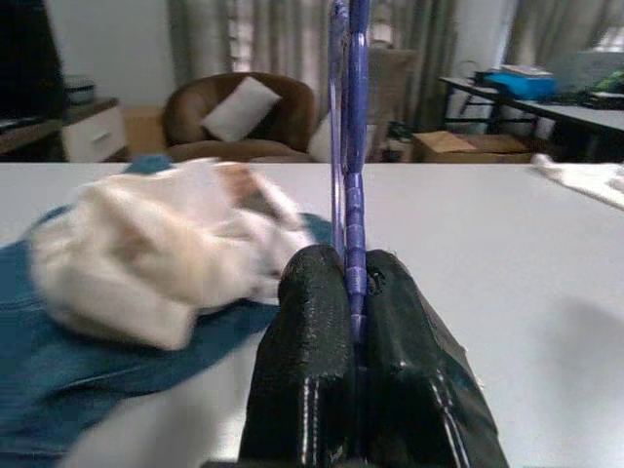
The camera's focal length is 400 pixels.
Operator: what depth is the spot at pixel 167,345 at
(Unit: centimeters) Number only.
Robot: 22.2
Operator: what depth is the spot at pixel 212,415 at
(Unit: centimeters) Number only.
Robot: 23.3
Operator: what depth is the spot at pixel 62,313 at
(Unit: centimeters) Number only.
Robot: 22.1
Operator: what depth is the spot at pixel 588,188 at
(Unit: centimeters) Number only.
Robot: 63.7
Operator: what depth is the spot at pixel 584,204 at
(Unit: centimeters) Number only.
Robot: 57.9
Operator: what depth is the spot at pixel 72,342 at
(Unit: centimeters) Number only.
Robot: 23.0
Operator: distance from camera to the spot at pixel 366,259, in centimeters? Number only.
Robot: 8.4
